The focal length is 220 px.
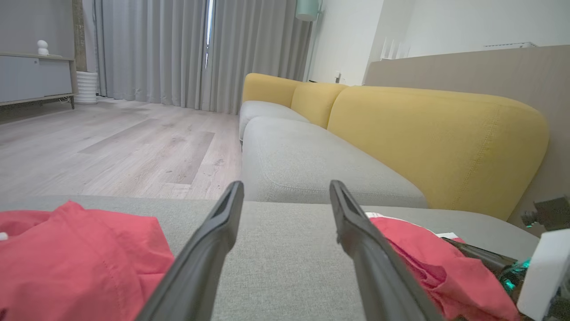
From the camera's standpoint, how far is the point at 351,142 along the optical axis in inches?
50.12

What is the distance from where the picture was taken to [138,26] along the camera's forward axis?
109.16 inches

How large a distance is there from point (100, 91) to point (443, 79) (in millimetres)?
3891

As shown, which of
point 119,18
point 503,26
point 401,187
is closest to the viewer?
point 401,187

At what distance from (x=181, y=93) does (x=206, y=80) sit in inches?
16.37

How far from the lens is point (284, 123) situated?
1.282m

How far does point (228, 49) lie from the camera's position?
3.096 meters

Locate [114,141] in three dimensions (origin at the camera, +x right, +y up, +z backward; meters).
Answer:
(-1.221, 0.208, -1.520)

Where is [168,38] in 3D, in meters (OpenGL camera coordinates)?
(-1.594, 1.804, -2.905)

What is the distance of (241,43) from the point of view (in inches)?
121.93

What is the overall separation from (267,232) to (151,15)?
3687 mm

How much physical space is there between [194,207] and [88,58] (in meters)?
3.618

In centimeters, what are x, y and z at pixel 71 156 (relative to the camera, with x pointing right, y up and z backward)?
(-121.3, 7.9, -118.6)

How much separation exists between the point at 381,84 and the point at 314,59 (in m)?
1.714

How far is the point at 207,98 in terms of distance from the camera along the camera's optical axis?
326.6cm

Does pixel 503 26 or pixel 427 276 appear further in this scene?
pixel 503 26

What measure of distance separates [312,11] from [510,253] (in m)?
3.107

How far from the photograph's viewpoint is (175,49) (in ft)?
9.745

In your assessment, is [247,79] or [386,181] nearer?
[386,181]

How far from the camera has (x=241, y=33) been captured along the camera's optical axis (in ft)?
10.014

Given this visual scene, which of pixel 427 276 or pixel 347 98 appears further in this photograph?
pixel 347 98

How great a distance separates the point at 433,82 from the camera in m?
1.142

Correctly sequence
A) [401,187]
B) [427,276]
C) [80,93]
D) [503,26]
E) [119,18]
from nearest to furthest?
[427,276] → [401,187] → [503,26] → [80,93] → [119,18]
